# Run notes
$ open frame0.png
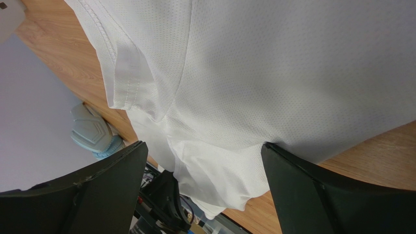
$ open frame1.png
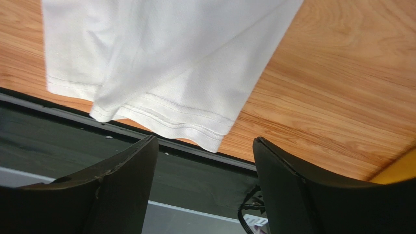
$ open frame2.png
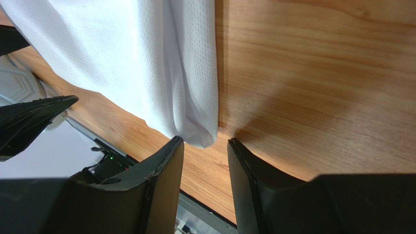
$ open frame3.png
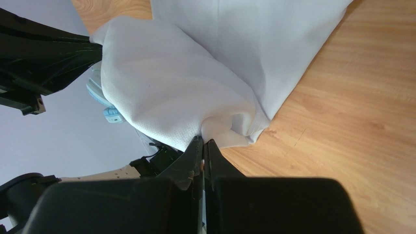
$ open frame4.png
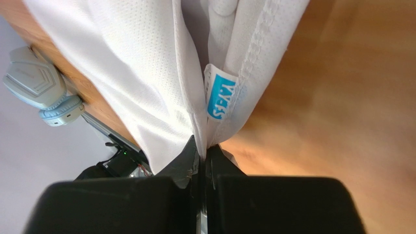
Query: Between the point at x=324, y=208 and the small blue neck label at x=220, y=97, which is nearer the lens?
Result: The point at x=324, y=208
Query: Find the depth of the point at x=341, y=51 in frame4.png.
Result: 8.6 cm
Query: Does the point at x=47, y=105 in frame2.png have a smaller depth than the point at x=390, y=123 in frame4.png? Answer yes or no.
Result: No
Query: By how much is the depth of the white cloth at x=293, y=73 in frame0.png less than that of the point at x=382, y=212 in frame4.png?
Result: 4.1 cm
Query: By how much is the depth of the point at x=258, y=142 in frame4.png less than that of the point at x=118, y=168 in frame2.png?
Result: 37.0 cm
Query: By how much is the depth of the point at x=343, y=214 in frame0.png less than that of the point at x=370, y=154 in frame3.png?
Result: 11.5 cm
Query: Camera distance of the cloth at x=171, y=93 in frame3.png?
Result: 16.6 cm
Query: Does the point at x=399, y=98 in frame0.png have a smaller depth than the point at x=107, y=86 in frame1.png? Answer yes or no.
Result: Yes
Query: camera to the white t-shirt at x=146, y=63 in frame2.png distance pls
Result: 11.3 cm
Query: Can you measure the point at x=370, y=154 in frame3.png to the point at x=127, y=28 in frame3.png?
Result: 24.7 cm
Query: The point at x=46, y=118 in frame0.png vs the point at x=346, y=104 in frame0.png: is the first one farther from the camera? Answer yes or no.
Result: Yes
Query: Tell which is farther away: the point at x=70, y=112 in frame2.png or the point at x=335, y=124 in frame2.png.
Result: The point at x=70, y=112 in frame2.png
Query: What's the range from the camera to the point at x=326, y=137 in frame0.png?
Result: 10.5 cm
